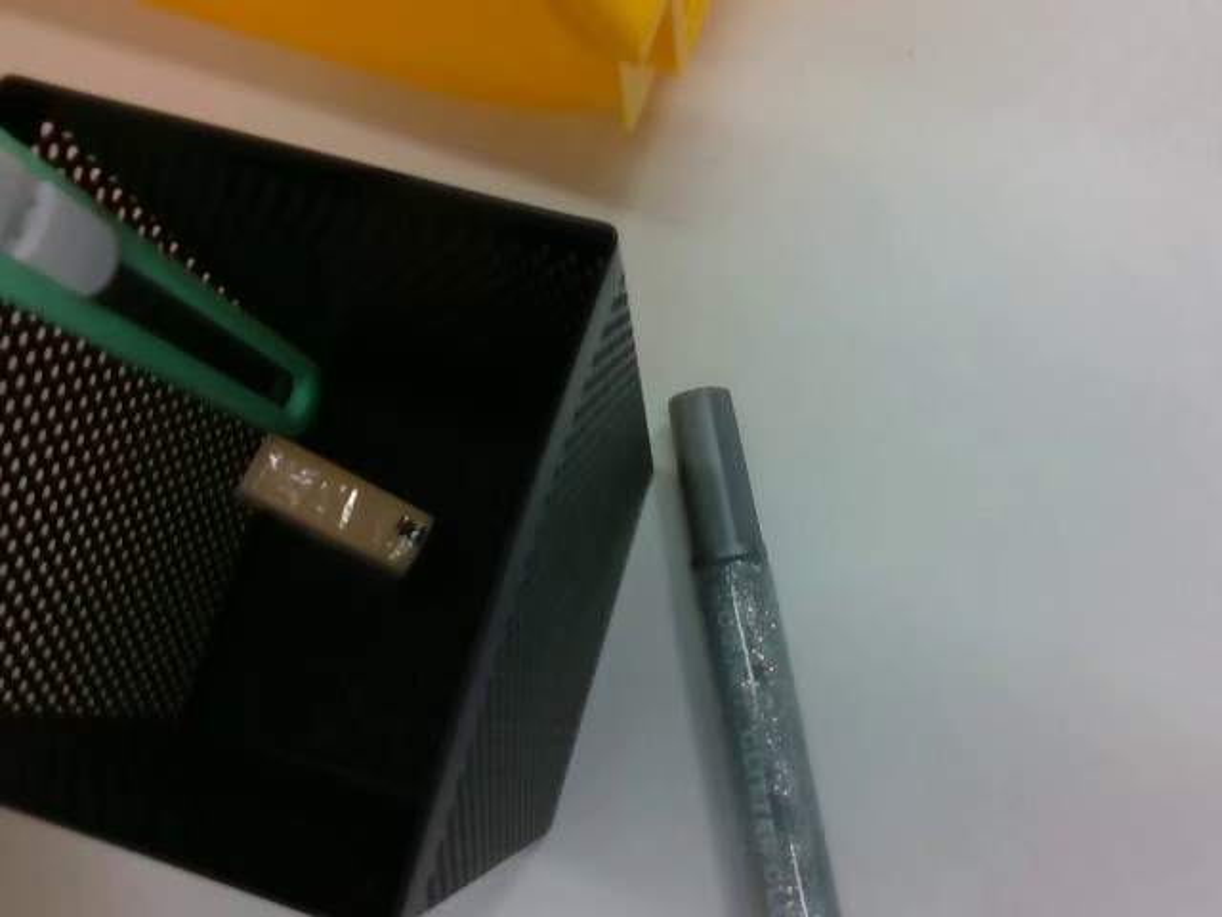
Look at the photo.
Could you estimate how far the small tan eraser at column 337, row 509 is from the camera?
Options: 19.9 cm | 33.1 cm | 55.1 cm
19.9 cm

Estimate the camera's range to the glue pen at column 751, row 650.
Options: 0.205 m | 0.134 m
0.205 m

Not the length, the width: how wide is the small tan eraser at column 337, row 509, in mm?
13 mm

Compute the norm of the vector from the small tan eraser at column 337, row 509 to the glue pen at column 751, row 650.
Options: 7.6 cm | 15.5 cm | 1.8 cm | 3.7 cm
7.6 cm

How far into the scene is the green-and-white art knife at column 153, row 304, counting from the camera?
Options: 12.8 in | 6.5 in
6.5 in

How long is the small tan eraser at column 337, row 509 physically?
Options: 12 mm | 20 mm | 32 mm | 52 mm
32 mm

